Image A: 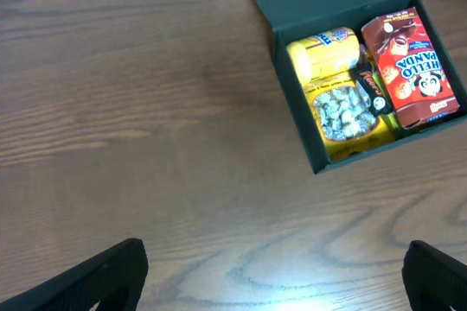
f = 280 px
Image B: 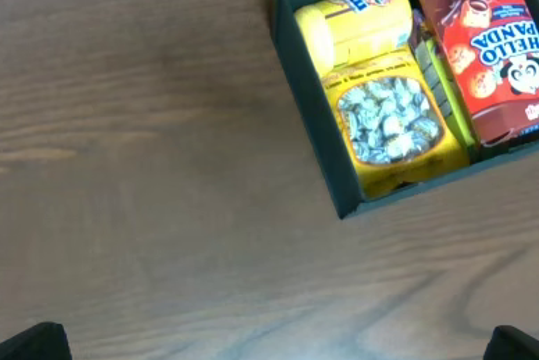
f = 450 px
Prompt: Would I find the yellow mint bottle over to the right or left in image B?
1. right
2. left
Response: 1. right

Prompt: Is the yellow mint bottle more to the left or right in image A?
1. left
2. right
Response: 2. right

